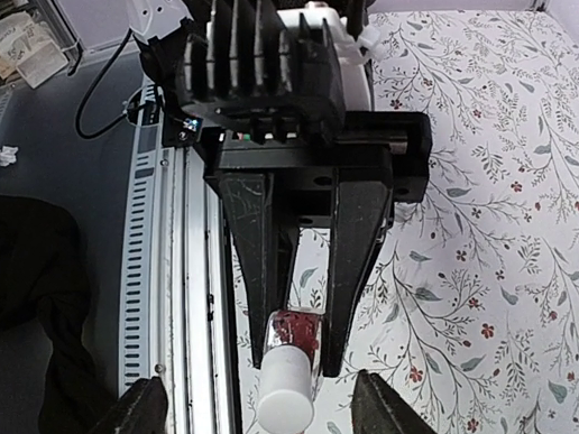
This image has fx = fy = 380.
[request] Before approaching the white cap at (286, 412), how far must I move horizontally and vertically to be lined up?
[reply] Go 0.009 metres to the right and 0.012 metres down.
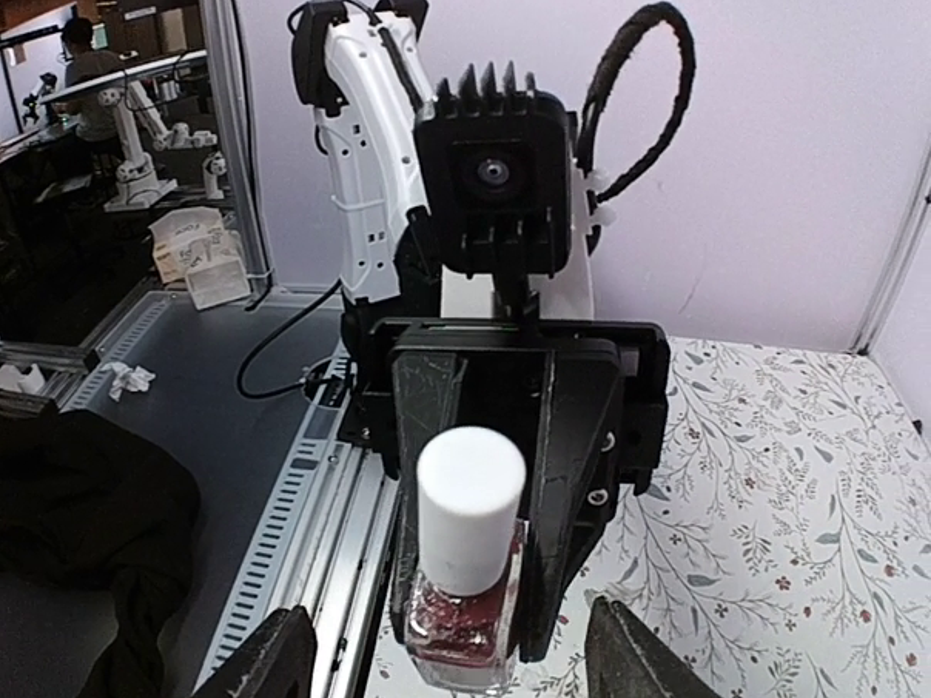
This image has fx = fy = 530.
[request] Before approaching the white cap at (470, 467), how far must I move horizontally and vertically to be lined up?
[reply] Go 0.003 metres to the right and 0.042 metres up.
